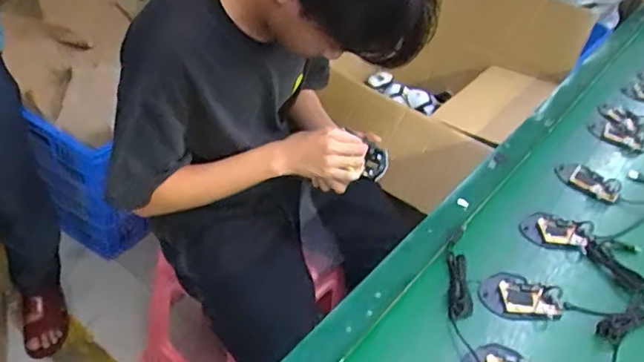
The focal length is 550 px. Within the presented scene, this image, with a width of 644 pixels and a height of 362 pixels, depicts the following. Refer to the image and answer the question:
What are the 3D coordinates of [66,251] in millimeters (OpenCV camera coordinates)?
(-738, 203, 1580)

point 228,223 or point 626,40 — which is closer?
point 228,223

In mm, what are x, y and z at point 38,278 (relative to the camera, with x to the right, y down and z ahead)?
(-678, 234, 1311)

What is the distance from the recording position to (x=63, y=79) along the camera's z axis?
4.899 feet

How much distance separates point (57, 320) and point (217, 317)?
0.520m

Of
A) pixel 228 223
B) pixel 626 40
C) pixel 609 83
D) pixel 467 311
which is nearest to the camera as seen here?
pixel 467 311

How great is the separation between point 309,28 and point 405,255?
0.337 m

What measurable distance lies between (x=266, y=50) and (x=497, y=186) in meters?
0.434

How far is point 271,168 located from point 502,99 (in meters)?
0.580

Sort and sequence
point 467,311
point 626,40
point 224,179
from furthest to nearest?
point 626,40 > point 224,179 > point 467,311

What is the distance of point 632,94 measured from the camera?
1.135 meters

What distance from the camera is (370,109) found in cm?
117.9

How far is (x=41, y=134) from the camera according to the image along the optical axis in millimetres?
1335

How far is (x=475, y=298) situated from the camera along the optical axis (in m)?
0.720

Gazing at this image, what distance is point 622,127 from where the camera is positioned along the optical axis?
1.058 metres

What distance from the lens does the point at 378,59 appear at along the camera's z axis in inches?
29.22

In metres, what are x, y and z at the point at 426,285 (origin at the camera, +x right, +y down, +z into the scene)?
(0.138, 0.139, 0.725)

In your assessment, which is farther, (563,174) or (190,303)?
(190,303)

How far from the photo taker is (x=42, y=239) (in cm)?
126.9

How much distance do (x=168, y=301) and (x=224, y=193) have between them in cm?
43.4

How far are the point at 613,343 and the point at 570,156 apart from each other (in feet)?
1.253

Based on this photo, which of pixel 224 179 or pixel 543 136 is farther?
pixel 543 136

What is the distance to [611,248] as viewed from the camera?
0.807m
